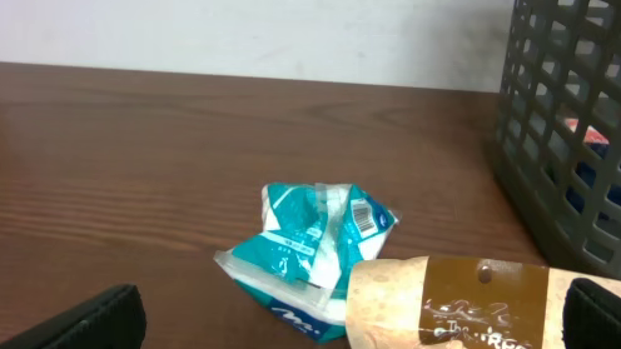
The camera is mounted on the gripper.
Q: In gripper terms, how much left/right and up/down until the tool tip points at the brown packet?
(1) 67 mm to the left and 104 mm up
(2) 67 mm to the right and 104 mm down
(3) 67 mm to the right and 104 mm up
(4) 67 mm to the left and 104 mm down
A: (2)
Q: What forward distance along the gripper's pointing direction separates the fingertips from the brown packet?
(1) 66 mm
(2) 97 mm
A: (2)
